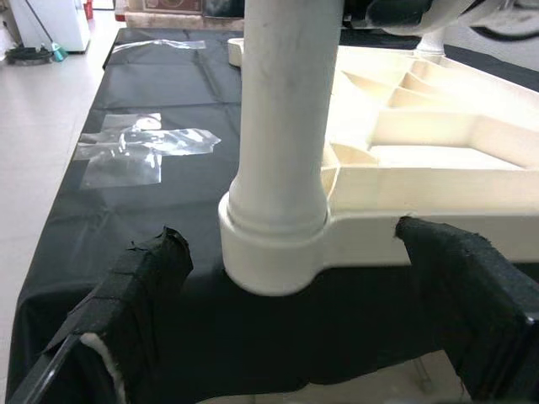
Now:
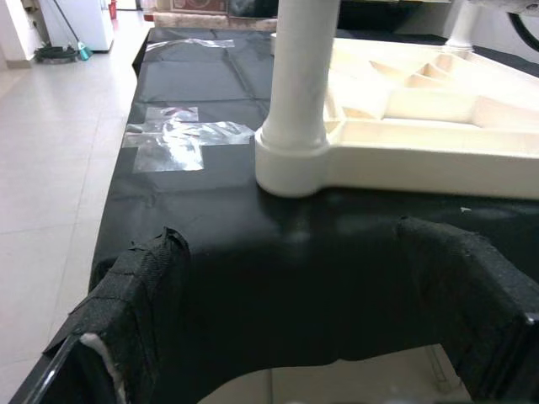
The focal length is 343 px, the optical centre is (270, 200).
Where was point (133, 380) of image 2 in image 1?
on the gripper
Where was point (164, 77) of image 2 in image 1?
[128, 81]
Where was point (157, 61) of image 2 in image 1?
[123, 64]
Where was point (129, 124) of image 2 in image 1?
[83, 133]
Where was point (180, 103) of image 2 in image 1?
[142, 110]
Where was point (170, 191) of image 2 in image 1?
[120, 210]
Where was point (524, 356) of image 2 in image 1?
on the gripper
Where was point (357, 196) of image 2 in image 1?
hidden
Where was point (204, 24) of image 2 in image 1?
[178, 24]
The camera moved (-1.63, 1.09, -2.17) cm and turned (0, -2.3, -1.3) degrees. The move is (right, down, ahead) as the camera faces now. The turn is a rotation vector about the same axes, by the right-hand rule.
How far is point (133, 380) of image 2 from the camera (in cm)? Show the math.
Same point in image 1: it moves with the camera, so can't triangulate
Depth by eye ≈ 6.8 cm
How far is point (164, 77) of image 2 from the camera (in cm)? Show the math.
Same point in image 1: (128, 81)
Lens distortion: small
Without the rotation = (128, 81) rotated by (0, 2.3, 1.3) degrees = (147, 80)
Disparity in x = 147 - 164 = -17 px
Pixels from centre = 147 - 270 = -123 px
Depth = (focal length * move right - pixels from centre * move ahead) / disparity = (343 * (-1.63) - (-123) * (-2.17)) / (-17) = (-559.09 - 266.91) / (-17) = -826 / (-17) = 48.6 cm
